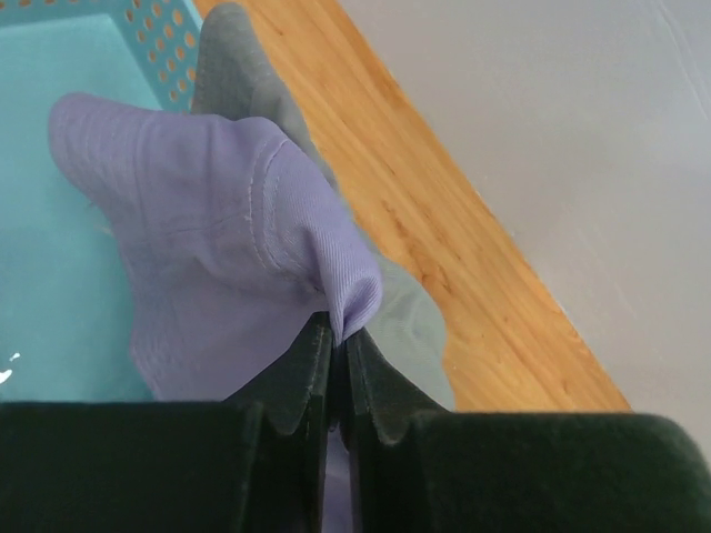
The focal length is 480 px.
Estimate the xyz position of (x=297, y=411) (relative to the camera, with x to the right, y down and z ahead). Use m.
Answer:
(-0.009, 0.023, 0.076)

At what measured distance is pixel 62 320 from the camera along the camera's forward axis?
0.28m

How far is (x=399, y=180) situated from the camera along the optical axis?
1.658 feet

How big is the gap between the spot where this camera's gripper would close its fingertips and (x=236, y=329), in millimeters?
44

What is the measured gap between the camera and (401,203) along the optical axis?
19.70 inches

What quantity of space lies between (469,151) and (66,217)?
1.366 feet

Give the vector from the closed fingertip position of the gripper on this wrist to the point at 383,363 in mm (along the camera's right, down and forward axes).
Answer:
(11, 1, -45)

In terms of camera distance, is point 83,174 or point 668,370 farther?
point 668,370

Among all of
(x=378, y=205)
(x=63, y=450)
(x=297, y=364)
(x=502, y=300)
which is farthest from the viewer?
(x=502, y=300)

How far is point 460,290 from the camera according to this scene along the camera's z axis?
1.757ft

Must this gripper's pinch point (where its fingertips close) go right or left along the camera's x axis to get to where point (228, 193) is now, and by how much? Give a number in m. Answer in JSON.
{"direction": "left", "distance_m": 0.037}

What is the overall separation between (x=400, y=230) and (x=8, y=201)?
331mm

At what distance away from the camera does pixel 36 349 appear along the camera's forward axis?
27.2 centimetres

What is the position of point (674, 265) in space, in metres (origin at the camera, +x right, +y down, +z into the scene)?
(0.352, -0.001, 0.535)

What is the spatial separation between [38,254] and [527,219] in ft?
1.64

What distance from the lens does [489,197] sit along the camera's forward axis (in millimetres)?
586

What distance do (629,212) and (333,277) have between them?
489 mm

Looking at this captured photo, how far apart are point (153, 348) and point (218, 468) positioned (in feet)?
0.60

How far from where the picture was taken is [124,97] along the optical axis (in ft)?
1.09

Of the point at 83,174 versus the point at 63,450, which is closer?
the point at 63,450

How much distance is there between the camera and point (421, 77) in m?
0.51

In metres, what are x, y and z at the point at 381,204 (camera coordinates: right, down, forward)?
(0.026, -0.062, 0.481)

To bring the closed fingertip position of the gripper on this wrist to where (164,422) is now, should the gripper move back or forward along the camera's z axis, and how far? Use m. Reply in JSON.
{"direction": "back", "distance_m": 0.116}

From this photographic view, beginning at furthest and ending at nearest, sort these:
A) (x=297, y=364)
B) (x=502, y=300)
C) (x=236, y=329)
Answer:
(x=502, y=300), (x=236, y=329), (x=297, y=364)

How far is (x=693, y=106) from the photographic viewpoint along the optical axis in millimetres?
415

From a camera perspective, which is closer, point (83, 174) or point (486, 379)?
point (83, 174)

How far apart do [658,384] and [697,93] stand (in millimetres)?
444
